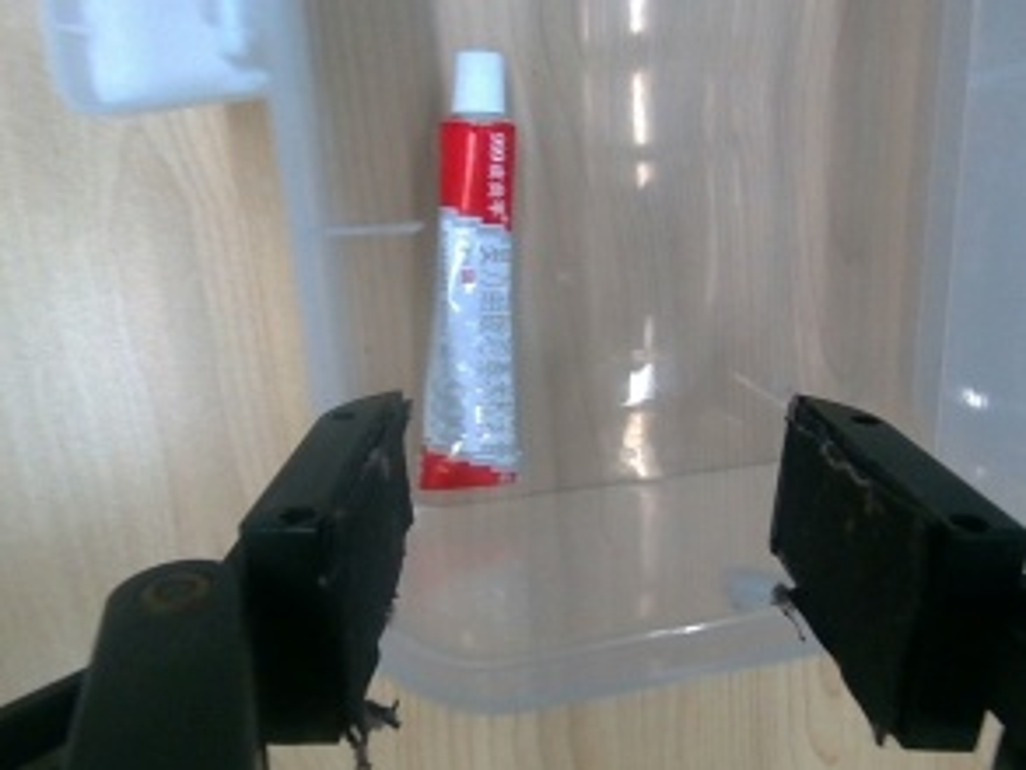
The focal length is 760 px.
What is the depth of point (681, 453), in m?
0.269
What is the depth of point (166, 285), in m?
0.220
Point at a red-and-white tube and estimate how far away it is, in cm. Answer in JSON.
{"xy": [470, 456], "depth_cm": 22.9}
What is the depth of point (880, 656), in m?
0.081
